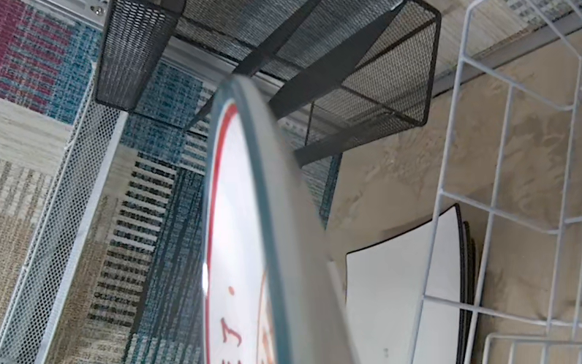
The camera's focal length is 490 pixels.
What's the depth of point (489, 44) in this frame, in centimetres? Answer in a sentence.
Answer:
Relative to the camera, point (489, 44) sits at a depth of 58.7 centimetres.
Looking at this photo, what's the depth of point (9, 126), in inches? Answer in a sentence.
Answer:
The camera is separated from point (9, 126) by 30.1 inches.
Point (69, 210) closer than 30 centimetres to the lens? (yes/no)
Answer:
no
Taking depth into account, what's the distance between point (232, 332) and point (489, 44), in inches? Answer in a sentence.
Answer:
Point (489, 44) lies at a distance from point (232, 332) of about 20.3 inches.
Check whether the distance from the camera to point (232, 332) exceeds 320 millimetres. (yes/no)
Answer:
no
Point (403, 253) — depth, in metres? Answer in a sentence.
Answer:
Seen from the camera, point (403, 253) lies at a depth of 0.536 metres.
